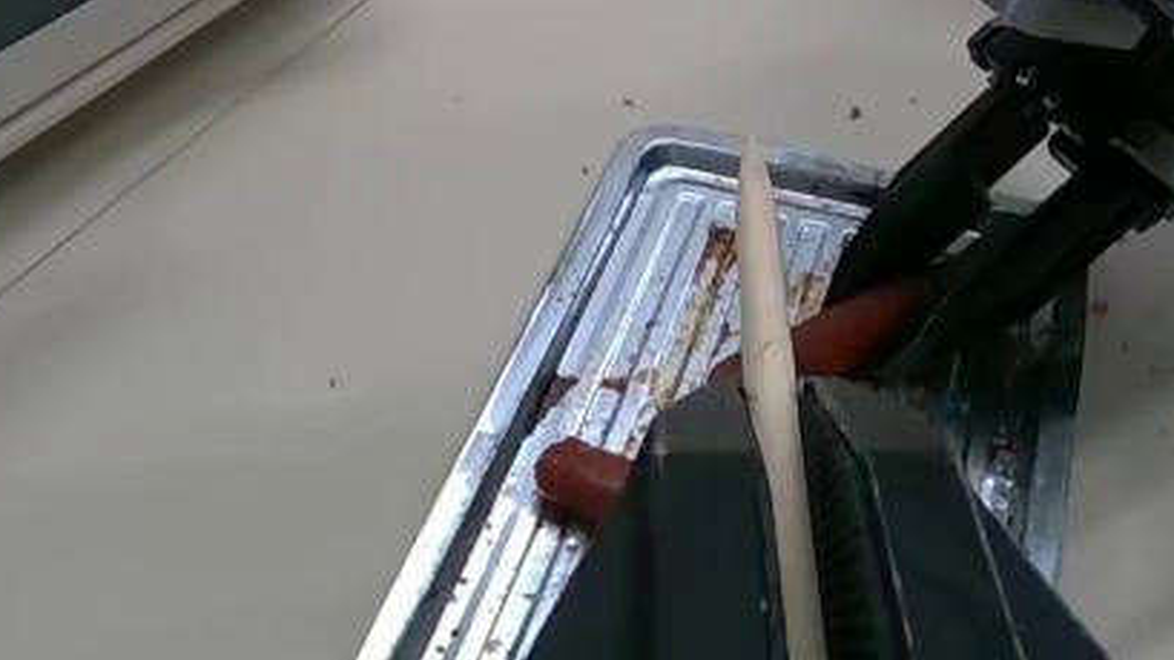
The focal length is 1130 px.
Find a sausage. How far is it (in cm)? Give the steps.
Pixel: (584, 477)
Edge pixels: (567, 512), (591, 445)
Size in the image = √((591 - 567)² + (512 - 445)²) = 71 px
Actual size ≈ 1.7 cm
Depth = focal length × actual size / size in the image = 1130 × 1.7 / 71 = 27.1 cm
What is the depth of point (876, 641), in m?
0.065
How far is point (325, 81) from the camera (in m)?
0.381
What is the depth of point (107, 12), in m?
0.347
